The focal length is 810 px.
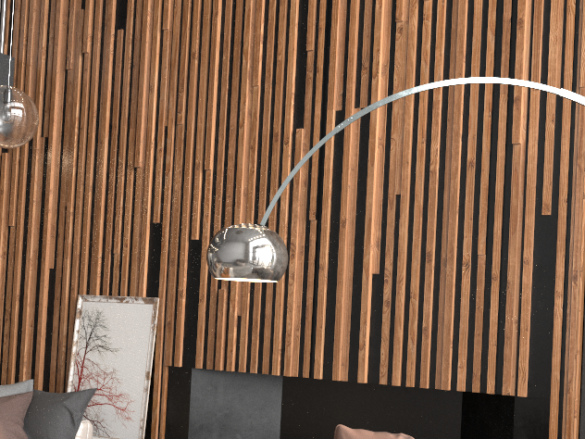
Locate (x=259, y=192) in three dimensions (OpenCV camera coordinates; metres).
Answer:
(-0.20, -0.17, 5.15)

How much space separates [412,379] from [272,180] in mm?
1531

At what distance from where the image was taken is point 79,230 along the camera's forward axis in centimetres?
590

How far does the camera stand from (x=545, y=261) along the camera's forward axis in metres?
4.18

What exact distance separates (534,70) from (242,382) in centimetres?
267

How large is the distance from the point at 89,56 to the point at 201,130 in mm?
1213

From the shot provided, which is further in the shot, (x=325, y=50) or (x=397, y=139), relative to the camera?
(x=325, y=50)

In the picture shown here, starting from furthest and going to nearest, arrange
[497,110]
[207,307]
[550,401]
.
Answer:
[207,307], [497,110], [550,401]

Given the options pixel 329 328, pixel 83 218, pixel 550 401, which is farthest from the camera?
pixel 83 218

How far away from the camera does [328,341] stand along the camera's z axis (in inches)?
188

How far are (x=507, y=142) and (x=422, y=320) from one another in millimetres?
1076

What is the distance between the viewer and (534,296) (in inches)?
165

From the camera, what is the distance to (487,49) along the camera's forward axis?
449 cm

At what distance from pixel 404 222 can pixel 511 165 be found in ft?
2.20

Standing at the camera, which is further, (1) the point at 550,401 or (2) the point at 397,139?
(2) the point at 397,139

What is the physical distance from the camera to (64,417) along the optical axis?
5125 millimetres

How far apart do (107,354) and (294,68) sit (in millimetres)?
2289

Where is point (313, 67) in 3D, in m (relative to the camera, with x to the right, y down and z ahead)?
(0.13, -0.92, 5.08)

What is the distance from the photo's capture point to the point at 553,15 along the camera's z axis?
4.33 meters

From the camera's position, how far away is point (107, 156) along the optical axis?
19.3 feet

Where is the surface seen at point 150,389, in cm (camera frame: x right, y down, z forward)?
(-96, 114, 541)

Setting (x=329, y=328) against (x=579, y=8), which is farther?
(x=329, y=328)

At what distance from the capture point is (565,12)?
14.2 feet
